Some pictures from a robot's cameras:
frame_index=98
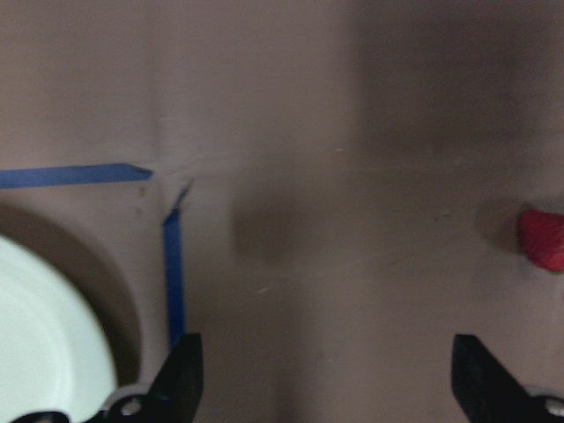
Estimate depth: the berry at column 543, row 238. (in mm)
around 225 mm
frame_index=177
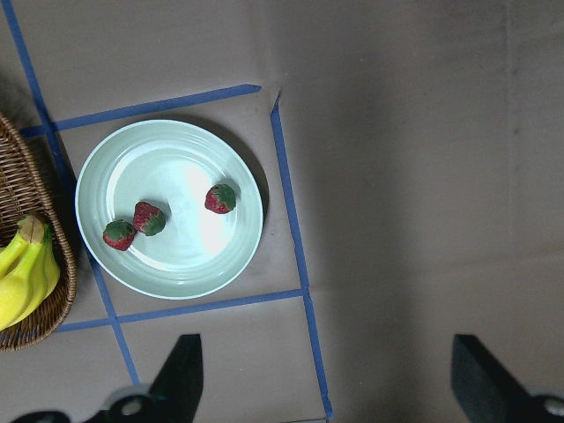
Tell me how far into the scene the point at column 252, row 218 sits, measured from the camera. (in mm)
around 441 mm
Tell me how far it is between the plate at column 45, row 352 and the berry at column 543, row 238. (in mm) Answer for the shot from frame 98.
around 275 mm
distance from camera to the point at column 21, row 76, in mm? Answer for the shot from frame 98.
around 187 mm
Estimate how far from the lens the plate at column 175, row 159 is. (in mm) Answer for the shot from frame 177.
around 430 mm
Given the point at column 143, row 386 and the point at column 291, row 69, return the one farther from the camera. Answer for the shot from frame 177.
the point at column 143, row 386
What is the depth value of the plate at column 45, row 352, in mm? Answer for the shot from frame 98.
around 212 mm
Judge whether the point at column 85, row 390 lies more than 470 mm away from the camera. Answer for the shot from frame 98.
no
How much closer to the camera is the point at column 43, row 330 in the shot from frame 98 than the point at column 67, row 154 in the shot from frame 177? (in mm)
224 mm
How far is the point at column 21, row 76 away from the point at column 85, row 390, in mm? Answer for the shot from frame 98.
around 161 mm
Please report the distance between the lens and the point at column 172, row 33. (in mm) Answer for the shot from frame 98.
around 194 mm
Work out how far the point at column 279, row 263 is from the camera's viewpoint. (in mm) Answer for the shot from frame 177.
around 469 mm
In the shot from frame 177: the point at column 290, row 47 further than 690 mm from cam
no
